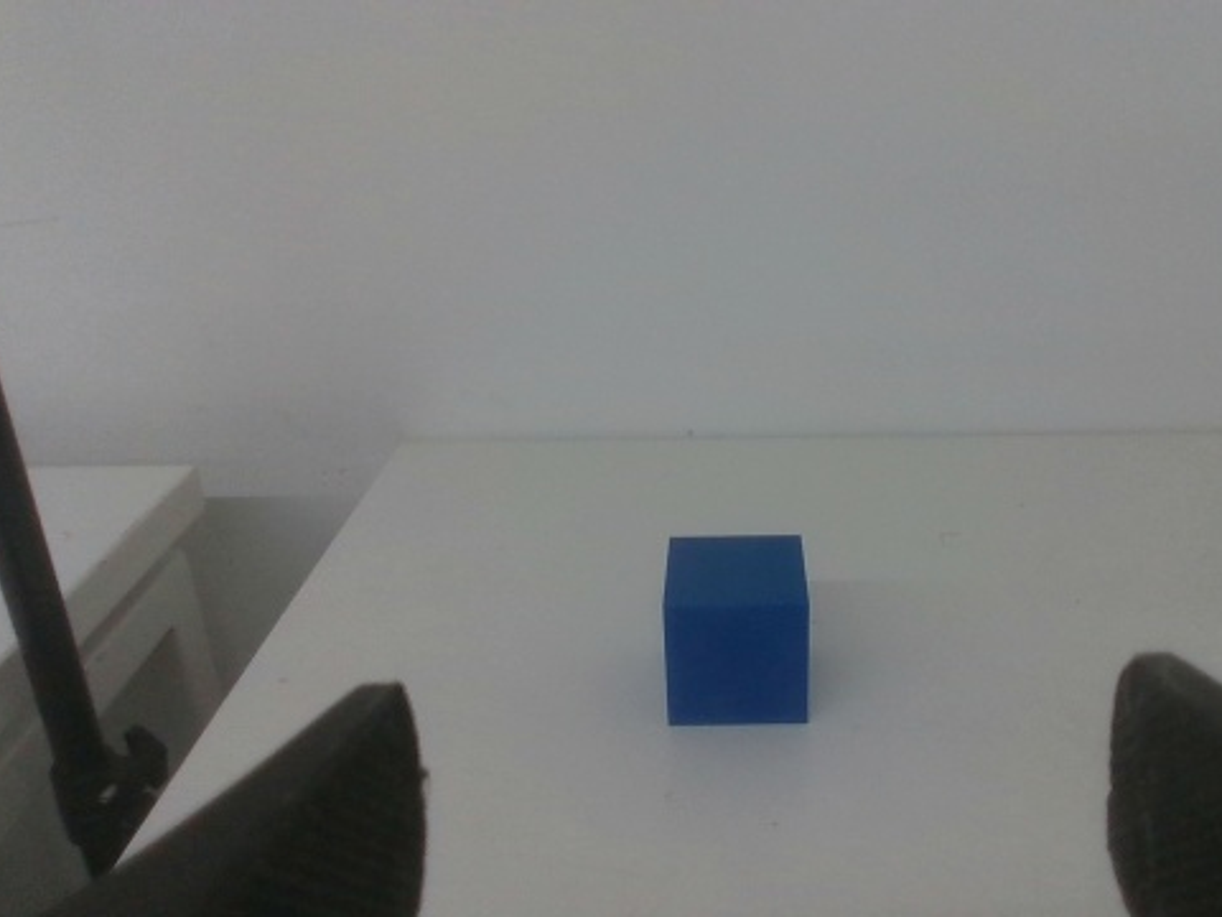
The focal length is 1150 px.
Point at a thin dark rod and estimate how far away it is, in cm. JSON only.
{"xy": [39, 627], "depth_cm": 45.0}
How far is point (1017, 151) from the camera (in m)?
0.586
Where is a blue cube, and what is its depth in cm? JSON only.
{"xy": [734, 576], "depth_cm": 41.6}
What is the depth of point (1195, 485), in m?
0.592
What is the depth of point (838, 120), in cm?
58.0
